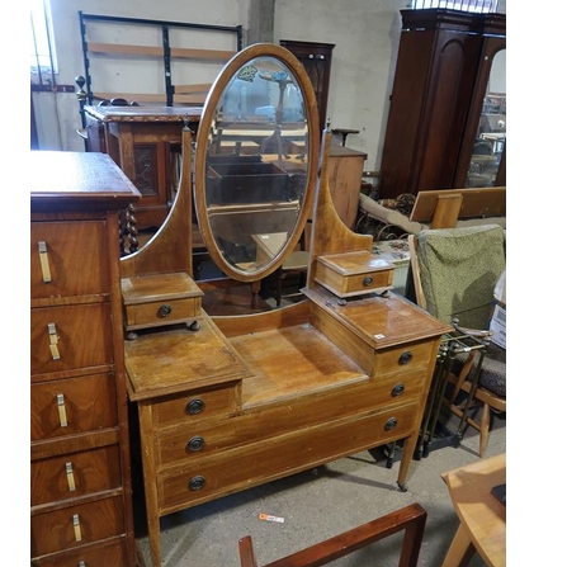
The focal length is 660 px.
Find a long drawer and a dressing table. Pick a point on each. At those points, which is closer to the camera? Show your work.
Long drawer: pixel (277, 417), depth ≈ 202.2 cm
Dressing table: pixel (277, 353), depth ≈ 224.1 cm
Compare the depths: 202.2 < 224.1
Closer: long drawer
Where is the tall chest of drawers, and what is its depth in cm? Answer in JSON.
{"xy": [76, 391], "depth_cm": 167.4}
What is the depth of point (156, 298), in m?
1.92
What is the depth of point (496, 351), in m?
2.74
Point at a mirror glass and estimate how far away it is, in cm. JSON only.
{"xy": [254, 164], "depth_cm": 213.1}
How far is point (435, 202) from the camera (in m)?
3.31
